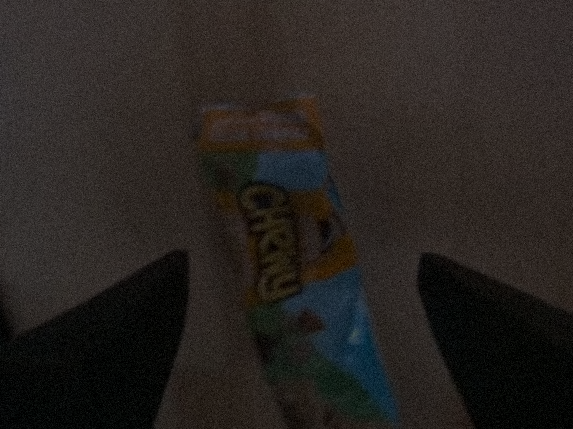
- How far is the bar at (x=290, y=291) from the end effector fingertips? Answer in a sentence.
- I estimate 0.4 inches.
